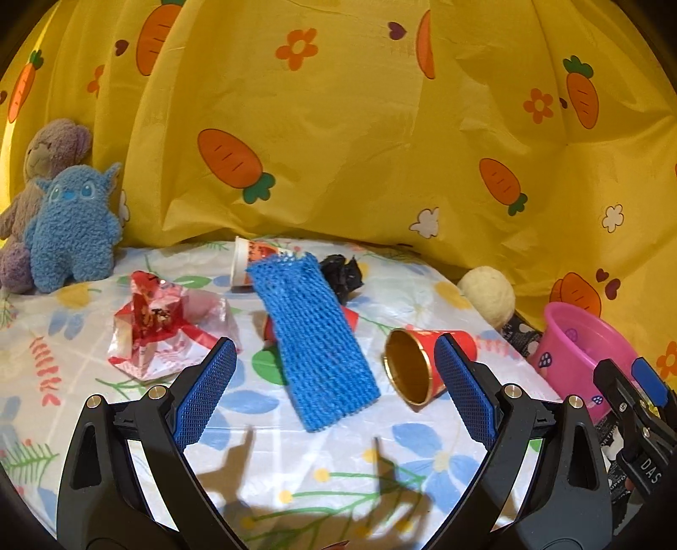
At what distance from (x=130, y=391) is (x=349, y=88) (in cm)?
45.5

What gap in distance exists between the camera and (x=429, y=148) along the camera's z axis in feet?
1.185

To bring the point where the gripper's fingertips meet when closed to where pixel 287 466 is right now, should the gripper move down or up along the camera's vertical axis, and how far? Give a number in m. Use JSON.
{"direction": "down", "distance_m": 0.112}

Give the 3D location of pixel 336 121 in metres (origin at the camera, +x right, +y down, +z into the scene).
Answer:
(0.002, -0.220, 0.339)

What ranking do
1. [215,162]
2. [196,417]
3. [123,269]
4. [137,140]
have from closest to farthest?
[196,417]
[137,140]
[123,269]
[215,162]

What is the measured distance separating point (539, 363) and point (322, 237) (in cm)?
43.6

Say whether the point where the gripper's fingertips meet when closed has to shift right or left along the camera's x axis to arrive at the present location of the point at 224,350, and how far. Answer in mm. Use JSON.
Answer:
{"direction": "left", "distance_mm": 47}

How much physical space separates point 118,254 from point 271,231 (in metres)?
0.292

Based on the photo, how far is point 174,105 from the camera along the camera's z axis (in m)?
0.250

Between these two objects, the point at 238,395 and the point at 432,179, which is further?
the point at 432,179

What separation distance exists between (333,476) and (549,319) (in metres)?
0.343

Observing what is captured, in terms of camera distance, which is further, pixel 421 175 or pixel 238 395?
pixel 421 175

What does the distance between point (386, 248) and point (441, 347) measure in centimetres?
43.7

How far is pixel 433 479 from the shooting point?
0.480 ft

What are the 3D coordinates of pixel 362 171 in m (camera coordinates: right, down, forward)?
(0.042, -0.151, 0.375)

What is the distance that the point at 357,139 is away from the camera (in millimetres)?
345

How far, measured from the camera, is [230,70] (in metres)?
0.310

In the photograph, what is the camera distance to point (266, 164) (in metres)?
0.412

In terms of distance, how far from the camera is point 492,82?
0.358 meters

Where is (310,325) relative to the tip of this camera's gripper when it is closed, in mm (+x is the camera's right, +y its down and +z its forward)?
(-21, 14, 92)

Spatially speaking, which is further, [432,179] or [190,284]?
[432,179]

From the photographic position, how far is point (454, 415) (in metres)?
0.208

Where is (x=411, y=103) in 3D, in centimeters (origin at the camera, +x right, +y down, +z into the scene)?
(10.8, -23.6, 29.9)

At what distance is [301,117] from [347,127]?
0.252ft

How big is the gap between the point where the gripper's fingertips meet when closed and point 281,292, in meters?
0.115

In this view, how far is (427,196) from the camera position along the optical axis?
391mm

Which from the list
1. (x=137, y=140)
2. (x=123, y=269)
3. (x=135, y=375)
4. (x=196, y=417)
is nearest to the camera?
(x=196, y=417)
